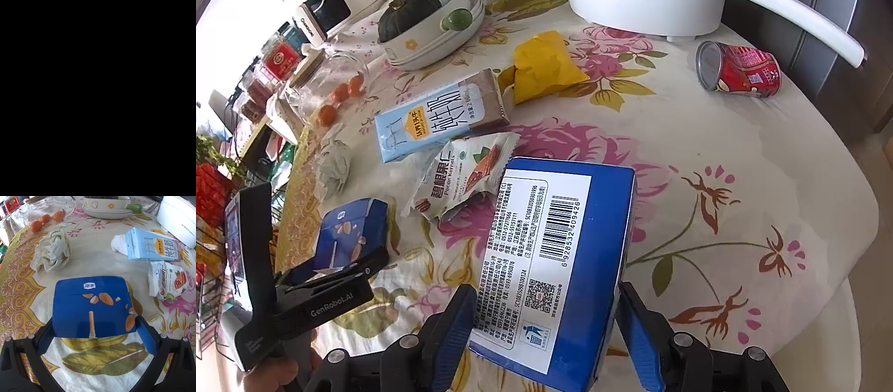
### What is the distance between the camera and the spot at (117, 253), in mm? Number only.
157

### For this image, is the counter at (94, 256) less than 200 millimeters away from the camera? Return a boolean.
True

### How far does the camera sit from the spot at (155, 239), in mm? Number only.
104

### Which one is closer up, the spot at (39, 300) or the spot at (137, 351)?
spot at (137, 351)

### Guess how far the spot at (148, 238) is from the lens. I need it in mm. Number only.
103

